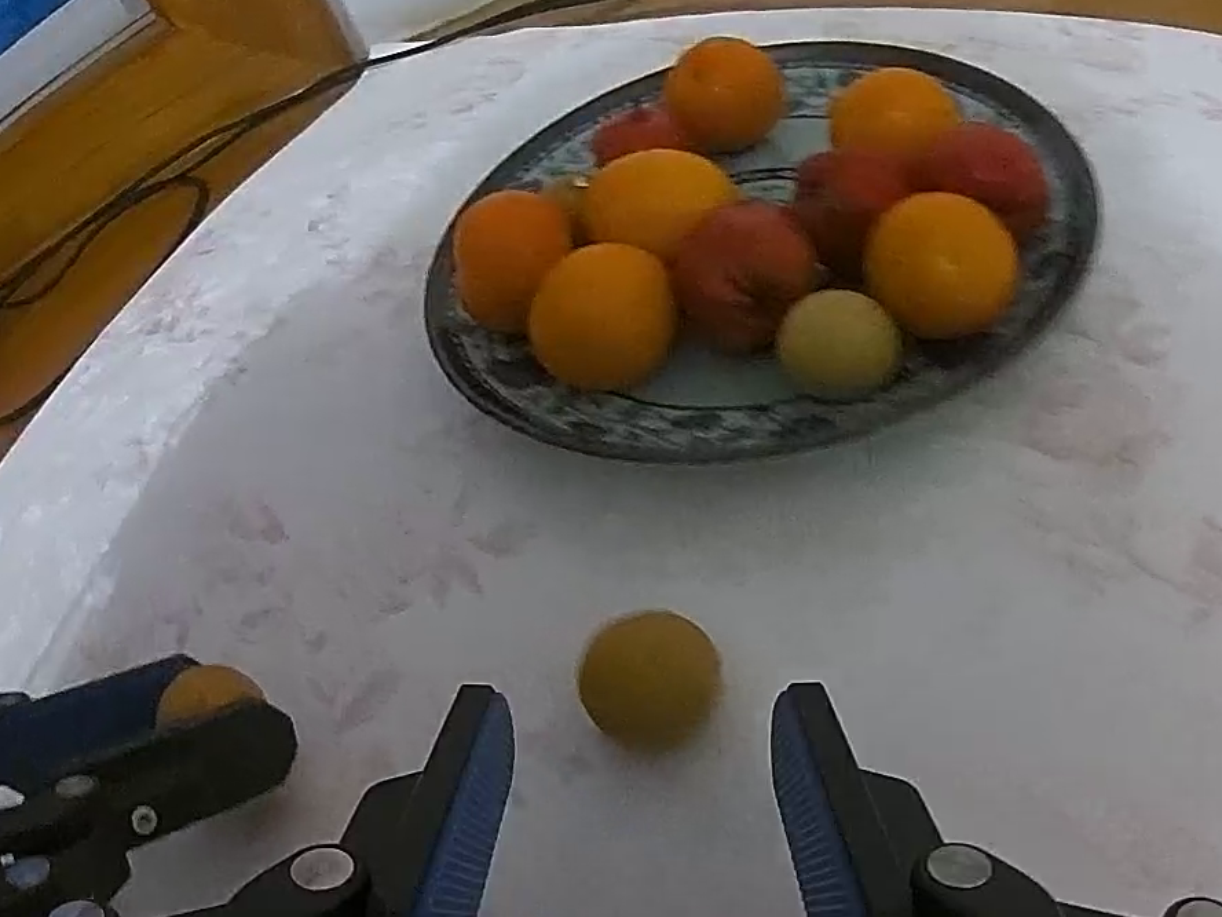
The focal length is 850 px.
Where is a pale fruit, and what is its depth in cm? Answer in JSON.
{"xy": [837, 342], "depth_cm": 16.0}
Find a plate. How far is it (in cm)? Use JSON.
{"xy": [507, 380], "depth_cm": 19.7}
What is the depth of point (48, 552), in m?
0.236
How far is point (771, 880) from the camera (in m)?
0.126
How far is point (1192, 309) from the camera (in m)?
0.167
